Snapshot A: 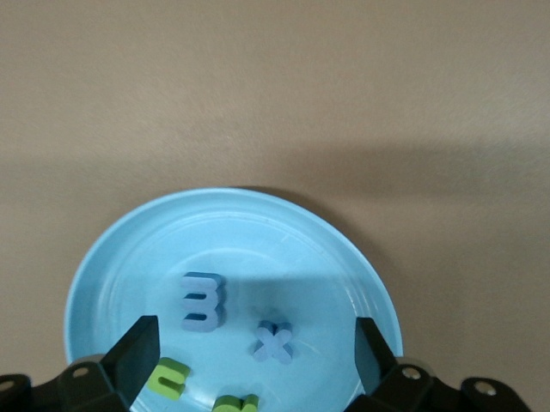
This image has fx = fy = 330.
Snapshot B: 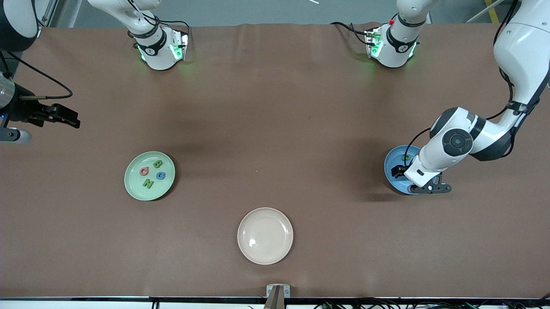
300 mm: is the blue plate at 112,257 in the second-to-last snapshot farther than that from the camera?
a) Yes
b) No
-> b
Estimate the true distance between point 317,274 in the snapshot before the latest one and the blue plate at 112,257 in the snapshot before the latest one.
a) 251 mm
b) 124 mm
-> b
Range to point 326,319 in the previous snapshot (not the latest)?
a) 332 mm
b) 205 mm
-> b
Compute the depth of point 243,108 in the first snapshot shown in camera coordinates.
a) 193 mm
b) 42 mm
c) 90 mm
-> a
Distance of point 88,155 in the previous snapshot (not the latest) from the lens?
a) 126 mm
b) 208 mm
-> b
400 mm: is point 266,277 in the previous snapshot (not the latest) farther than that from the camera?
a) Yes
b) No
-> b
